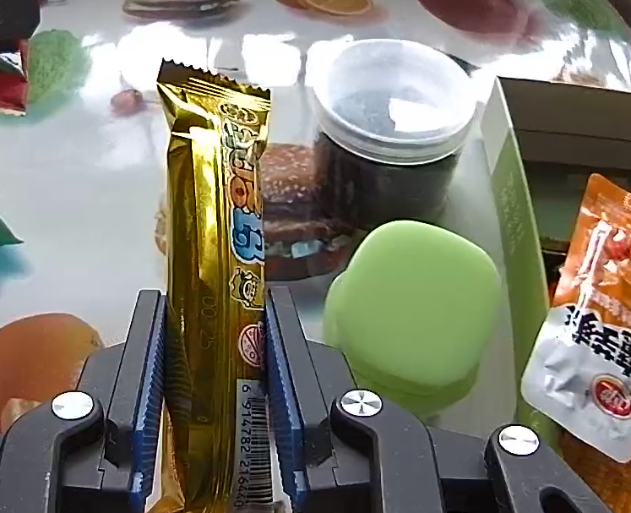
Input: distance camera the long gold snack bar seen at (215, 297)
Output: Approximately 0.104 m
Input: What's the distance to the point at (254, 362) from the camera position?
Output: Approximately 0.105 m
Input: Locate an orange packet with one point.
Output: (604, 320)
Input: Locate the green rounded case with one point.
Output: (412, 313)
